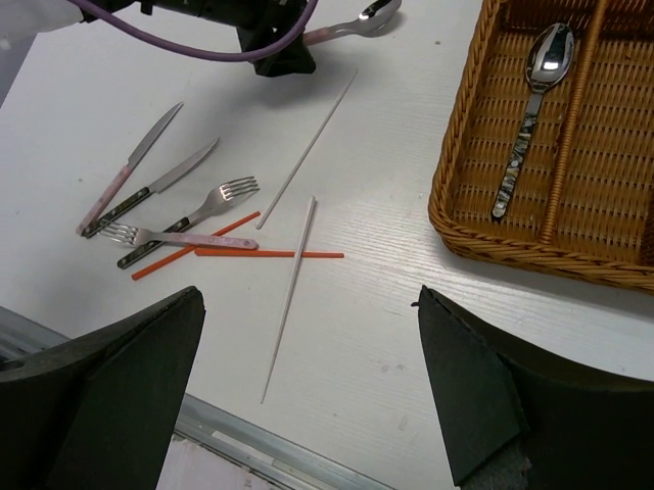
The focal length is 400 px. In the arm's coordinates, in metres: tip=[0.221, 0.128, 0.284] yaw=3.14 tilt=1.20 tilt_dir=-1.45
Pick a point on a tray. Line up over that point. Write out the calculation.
Tray: at (598, 237)
Spot straight below the gripper: (400, 344)
Error right in the picture ≈ 0.188 m
Error up in the picture ≈ 0.093 m
Picture right, in the arm's axes = (cos(yaw), sin(yaw)) = (cos(3.14), sin(3.14)) = (-1.000, 0.002)
Picture up, in the arm's axes = (-sin(yaw), cos(yaw)) = (-0.002, -1.000)
Move = error right × picture right + error up × picture up = 0.188 × (-1.000, 0.002) + 0.093 × (-0.002, -1.000) = (-0.188, -0.093) m
Target = tip + move = (0.221, 0.128) + (-0.188, -0.093) = (0.033, 0.035) m
Distance to move = √((-0.188)² + (-0.093)²) = 0.210 m
Lined up already (within 0.02 m)? 0.210 ≥ 0.02, so no
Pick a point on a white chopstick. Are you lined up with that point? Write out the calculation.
White chopstick: at (312, 201)
Spot straight below the gripper: (400, 344)
Error right in the picture ≈ -0.091 m
Error up in the picture ≈ 0.159 m
Picture right, in the arm's axes = (cos(yaw), sin(yaw)) = (cos(3.14), sin(3.14)) = (-1.000, 0.002)
Picture up, in the arm's axes = (-sin(yaw), cos(yaw)) = (-0.002, -1.000)
Move = error right × picture right + error up × picture up = -0.091 × (-1.000, 0.002) + 0.159 × (-0.002, -1.000) = (0.091, -0.159) m
Target = tip + move = (0.221, 0.128) + (0.091, -0.159) = (0.312, -0.031) m
Distance to move = √(0.091² + (-0.159)²) = 0.183 m
Lined up (within 0.02 m)? 0.183 ≥ 0.02, so no
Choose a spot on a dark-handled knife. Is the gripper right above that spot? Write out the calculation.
Dark-handled knife: at (196, 158)
Spot straight below the gripper: (400, 344)
Error right in the picture ≈ -0.254 m
Error up in the picture ≈ 0.242 m
Picture right, in the arm's axes = (cos(yaw), sin(yaw)) = (cos(3.14), sin(3.14)) = (-1.000, 0.002)
Picture up, in the arm's axes = (-sin(yaw), cos(yaw)) = (-0.002, -1.000)
Move = error right × picture right + error up × picture up = -0.254 × (-1.000, 0.002) + 0.242 × (-0.002, -1.000) = (0.254, -0.243) m
Target = tip + move = (0.221, 0.128) + (0.254, -0.243) = (0.475, -0.115) m
Distance to move = √(0.254² + (-0.243)²) = 0.352 m
Lined up (within 0.02 m)? 0.352 ≥ 0.02, so no
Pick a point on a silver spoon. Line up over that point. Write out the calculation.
Silver spoon: at (553, 50)
Spot straight below the gripper: (400, 344)
Error right in the picture ≈ 0.171 m
Error up in the picture ≈ 0.282 m
Picture right, in the arm's axes = (cos(yaw), sin(yaw)) = (cos(3.14), sin(3.14)) = (-1.000, 0.002)
Picture up, in the arm's axes = (-sin(yaw), cos(yaw)) = (-0.002, -1.000)
Move = error right × picture right + error up × picture up = 0.171 × (-1.000, 0.002) + 0.282 × (-0.002, -1.000) = (-0.172, -0.282) m
Target = tip + move = (0.221, 0.128) + (-0.172, -0.282) = (0.049, -0.154) m
Distance to move = √((-0.172)² + (-0.282)²) = 0.330 m
Lined up already (within 0.02 m)? 0.330 ≥ 0.02, so no
